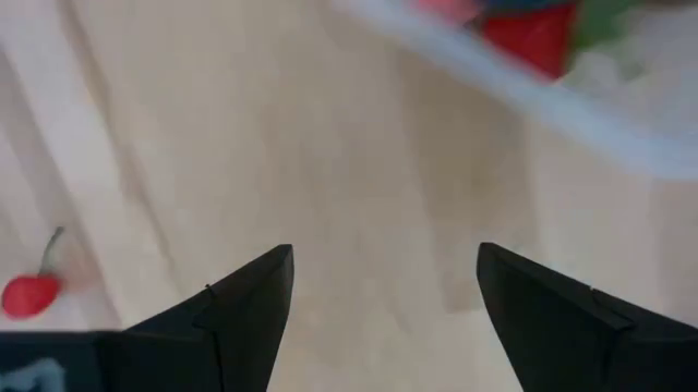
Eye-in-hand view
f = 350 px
1. Could you tell me how far to the left or right the red cherry at <29, 293> is from the fingers in meters? Reply in plain English.
Compared with the fingertips, the red cherry at <29, 293> sits off to the side by 0.189m left.
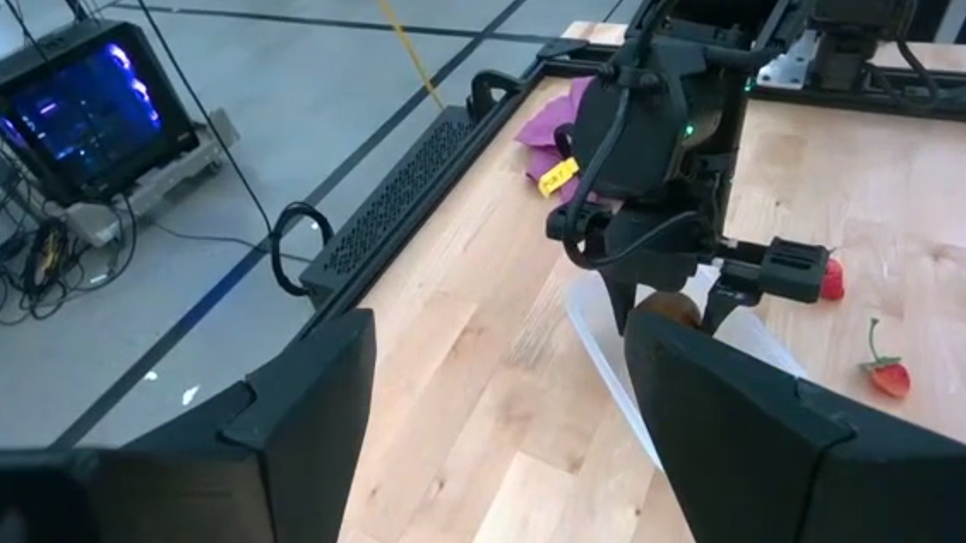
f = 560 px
2. Could you tell me how far to the left or right the red toy strawberry at <889, 375> is from the fingers in meters? Reply in plain English.
Compared with the fingertips, the red toy strawberry at <889, 375> sits off to the side by 0.303m right.
